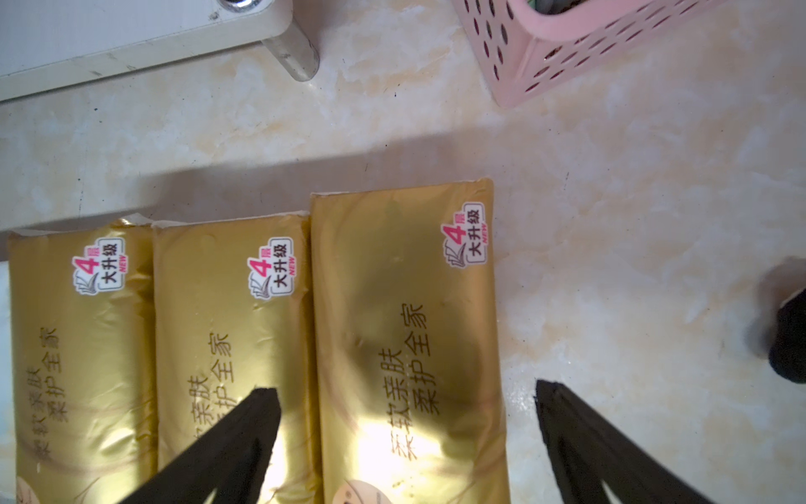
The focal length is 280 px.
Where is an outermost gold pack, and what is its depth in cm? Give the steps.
Position in the image: (401, 247)
Opposite edges: (317, 351), (497, 341)
Span in the image = sqrt((497 - 317)^2 + (351 - 341)^2) = 180 px
Actual span: about 7.9 cm
Distance = focal length * actual span / span in the image = 280 * 7.9 / 180 = 12.3 cm
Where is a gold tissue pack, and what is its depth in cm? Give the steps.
Position in the image: (231, 268)
Opposite edges: (157, 365), (315, 358)
Span in the image = sqrt((315 - 157)^2 + (365 - 358)^2) = 158 px
Actual span: about 7.6 cm
Distance = focal length * actual span / span in the image = 280 * 7.6 / 158 = 13.5 cm
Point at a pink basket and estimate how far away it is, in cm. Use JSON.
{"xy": [535, 49], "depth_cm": 12.5}
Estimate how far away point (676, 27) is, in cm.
18.1
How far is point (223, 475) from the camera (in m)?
0.073
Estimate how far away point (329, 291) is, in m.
0.126
